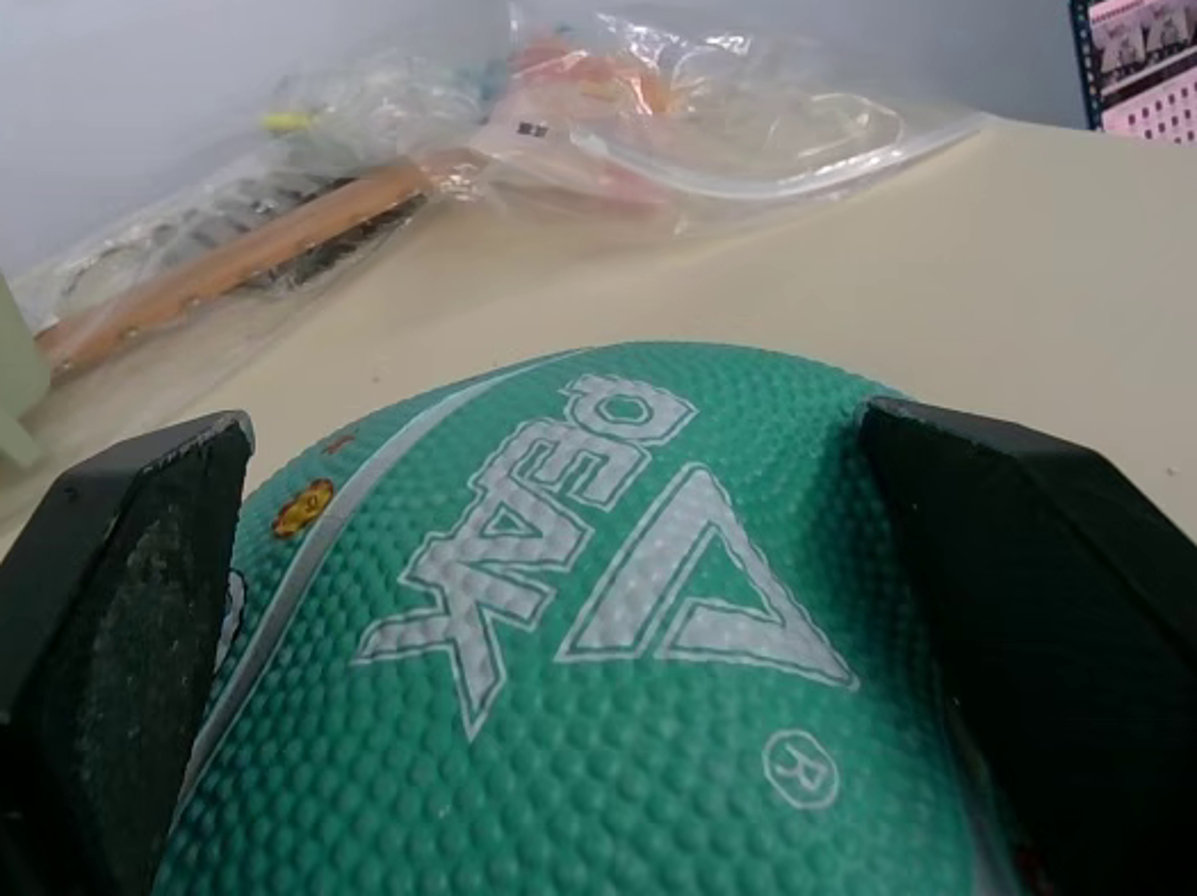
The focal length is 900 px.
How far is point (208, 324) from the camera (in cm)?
40.9
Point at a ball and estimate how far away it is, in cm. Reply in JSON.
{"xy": [573, 628], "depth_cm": 7.8}
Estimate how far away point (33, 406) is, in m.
0.33
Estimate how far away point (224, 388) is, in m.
0.39
